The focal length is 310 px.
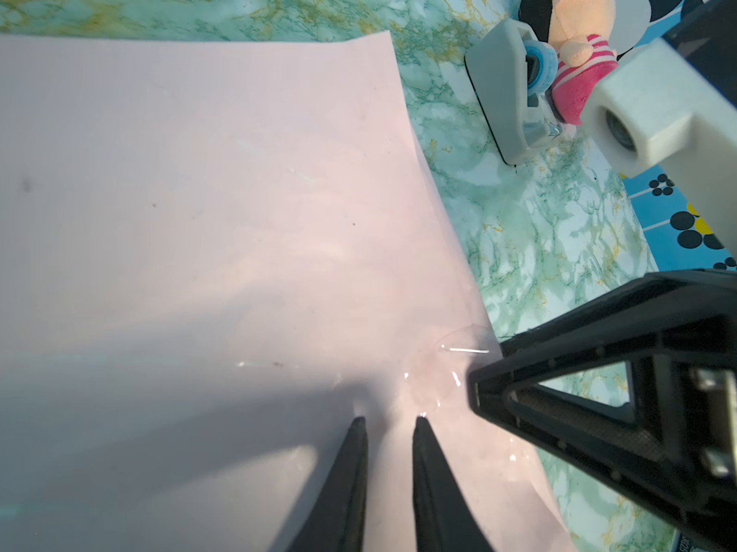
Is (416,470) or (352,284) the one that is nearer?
(416,470)

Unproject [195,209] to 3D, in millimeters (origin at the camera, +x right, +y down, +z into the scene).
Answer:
(-49, -18, 91)

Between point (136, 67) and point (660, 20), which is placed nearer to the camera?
point (136, 67)

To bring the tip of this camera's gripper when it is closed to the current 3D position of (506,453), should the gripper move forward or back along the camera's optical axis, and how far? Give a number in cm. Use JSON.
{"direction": "forward", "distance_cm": 2.3}

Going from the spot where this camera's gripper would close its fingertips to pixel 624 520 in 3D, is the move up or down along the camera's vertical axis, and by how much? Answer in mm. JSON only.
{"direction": "down", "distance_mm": 161}

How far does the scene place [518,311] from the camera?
0.848ft

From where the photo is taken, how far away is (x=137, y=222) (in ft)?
0.282

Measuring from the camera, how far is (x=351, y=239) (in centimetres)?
10.9

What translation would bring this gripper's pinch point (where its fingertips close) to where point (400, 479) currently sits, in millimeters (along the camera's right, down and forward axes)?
(6, 20, 13)

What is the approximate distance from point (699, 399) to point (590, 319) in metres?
0.038

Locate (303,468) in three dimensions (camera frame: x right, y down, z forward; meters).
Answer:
(-0.020, 0.057, 0.104)

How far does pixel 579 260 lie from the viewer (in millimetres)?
324

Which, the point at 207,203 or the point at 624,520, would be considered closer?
the point at 207,203

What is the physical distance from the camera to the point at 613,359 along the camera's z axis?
0.090m

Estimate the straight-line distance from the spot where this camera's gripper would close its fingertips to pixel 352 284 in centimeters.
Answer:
4.5

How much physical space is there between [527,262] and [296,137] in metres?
0.244

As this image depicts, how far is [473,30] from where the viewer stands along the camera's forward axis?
0.308 meters

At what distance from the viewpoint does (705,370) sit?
0.078 metres

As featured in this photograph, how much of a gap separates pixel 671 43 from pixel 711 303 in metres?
0.071

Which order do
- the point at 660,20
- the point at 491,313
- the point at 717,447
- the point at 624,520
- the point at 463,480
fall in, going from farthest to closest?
the point at 660,20 → the point at 624,520 → the point at 491,313 → the point at 463,480 → the point at 717,447

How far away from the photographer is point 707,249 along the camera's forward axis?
16.85 inches

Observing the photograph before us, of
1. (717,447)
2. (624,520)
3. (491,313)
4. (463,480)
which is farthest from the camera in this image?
(624,520)

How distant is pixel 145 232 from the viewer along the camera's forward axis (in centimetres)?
8.6

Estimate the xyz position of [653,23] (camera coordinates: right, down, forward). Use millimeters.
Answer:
(406, -337, 393)

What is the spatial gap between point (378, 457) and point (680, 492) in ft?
0.282

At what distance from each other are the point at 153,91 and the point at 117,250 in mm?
49

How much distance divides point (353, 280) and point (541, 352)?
6.8 cm
